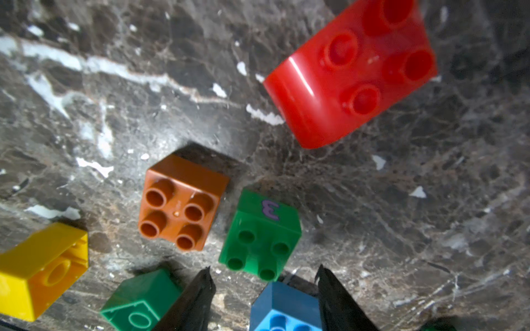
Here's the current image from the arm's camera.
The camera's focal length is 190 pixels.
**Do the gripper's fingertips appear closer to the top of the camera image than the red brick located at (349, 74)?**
No.

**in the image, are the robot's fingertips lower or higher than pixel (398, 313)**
In the image, the robot's fingertips appear higher than pixel (398, 313).

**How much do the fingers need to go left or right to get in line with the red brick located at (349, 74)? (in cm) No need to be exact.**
Close to 3 centimeters right.

